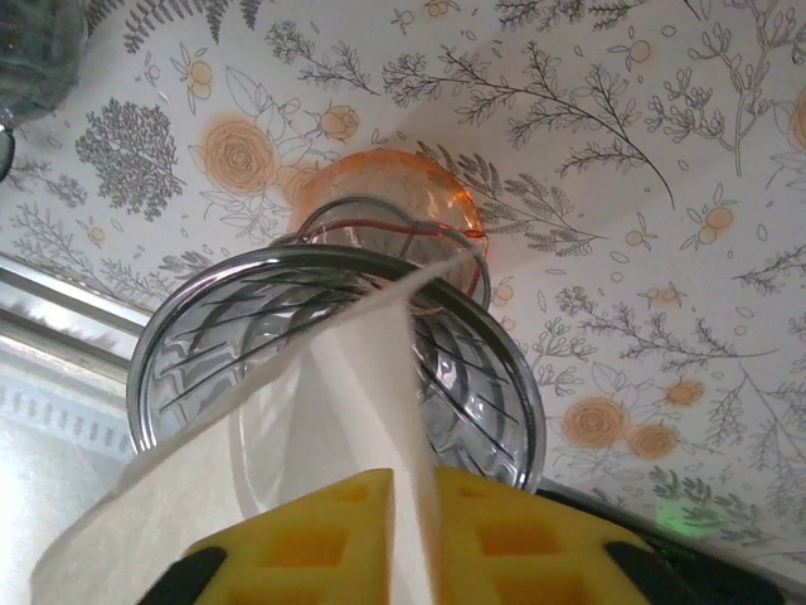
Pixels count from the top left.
Projected onto the approach axis, the distance from the fingertips to the orange saucer at (391, 183) comes to 18 cm.
In its own frame, the gripper should go toward the orange saucer at (391, 183) by 1 cm left and 2 cm up.
